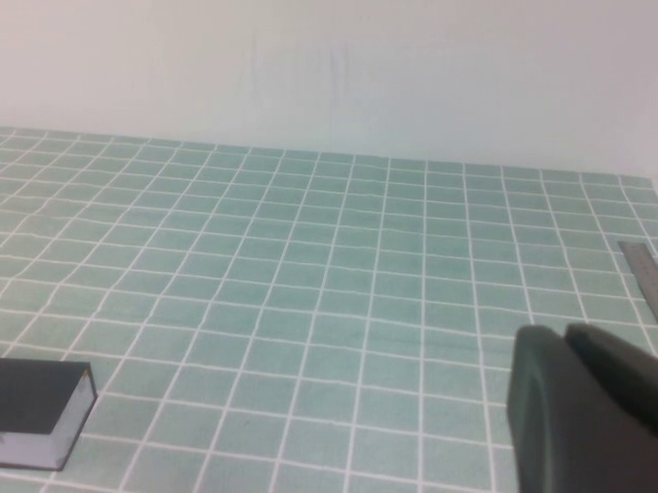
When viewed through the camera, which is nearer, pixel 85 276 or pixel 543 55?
pixel 85 276

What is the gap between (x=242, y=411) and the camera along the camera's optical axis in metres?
0.474

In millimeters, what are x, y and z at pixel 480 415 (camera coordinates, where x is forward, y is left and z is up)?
(478, -117, -119)

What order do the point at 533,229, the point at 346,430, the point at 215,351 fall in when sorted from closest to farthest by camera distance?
1. the point at 346,430
2. the point at 215,351
3. the point at 533,229

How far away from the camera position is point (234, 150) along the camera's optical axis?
34.23 inches

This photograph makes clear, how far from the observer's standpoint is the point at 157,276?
61.5 centimetres

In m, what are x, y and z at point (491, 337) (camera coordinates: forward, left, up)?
(0.553, -0.146, -0.069)

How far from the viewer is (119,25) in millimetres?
802

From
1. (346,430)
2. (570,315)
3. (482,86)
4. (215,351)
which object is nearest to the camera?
(346,430)

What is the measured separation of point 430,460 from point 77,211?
1.615 feet

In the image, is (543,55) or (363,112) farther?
(363,112)

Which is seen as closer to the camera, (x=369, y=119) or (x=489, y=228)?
(x=489, y=228)

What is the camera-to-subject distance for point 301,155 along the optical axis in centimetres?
86.4

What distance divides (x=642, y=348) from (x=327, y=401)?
0.923 ft

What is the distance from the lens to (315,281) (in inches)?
24.30

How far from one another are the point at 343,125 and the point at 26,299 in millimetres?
456

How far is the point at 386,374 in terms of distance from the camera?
51.1 cm

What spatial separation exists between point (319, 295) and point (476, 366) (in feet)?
0.531

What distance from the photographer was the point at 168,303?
58.0 cm

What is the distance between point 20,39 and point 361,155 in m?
0.477

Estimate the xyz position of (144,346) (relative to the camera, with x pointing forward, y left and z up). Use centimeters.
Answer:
(53.0, 15.4, -7.4)

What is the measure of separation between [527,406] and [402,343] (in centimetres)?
43.9

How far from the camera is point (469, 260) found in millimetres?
655
